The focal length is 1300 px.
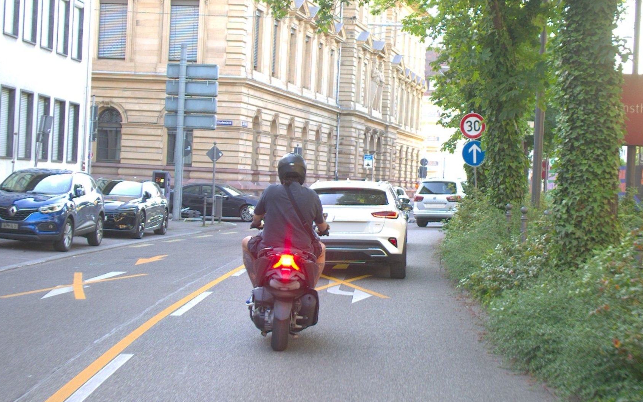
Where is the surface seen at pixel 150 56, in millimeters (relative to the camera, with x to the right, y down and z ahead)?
(-7647, -6425, 58033)

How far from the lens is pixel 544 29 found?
2238 cm

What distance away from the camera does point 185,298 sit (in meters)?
15.6

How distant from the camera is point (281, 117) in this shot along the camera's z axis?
6225 centimetres

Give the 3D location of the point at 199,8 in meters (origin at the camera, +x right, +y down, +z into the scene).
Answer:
(-5.41, -8.53, 57.83)

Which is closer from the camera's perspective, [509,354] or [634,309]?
[634,309]

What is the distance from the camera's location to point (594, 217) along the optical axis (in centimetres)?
1265

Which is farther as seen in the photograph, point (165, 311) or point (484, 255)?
point (484, 255)

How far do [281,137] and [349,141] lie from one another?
1666 cm

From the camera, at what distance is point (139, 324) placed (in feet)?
42.4

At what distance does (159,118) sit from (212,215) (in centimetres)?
1385

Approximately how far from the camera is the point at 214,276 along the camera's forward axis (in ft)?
62.4

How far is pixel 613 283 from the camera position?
8980 mm

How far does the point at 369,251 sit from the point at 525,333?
8.44m

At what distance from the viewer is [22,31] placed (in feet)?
120

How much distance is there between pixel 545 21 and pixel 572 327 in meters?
14.1

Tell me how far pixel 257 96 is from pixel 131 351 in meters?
47.1

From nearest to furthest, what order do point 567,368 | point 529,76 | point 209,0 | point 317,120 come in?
point 567,368, point 529,76, point 209,0, point 317,120

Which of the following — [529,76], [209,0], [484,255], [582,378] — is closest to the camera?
[582,378]

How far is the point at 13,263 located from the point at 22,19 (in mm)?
17523

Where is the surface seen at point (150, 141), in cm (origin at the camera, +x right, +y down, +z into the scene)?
(-761, -263, 5787)

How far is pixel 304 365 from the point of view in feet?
34.2

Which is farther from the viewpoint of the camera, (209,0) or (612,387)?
(209,0)
